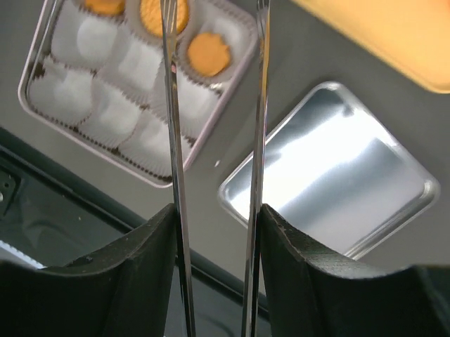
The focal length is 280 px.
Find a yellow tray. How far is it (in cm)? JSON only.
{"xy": [405, 31], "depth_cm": 26.9}
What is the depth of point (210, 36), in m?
0.272
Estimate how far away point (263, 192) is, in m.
0.333
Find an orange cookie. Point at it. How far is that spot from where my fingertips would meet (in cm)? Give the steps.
Where the fingertips would meet: at (218, 208), depth ≈ 14.9 cm
Orange cookie: at (208, 54), depth ≈ 27.3 cm
Forward = object depth - fingertip depth = 27.3 - 14.9 = 12.4 cm
Right of the fingertips ≈ -1.3 cm
Down from the fingertips ≈ -13.6 cm
Total distance = √(forward² + right² + down²) = √(12.4² + (-1.3)² + (-13.6)²) = 18.5 cm
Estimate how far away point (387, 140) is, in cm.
30.1
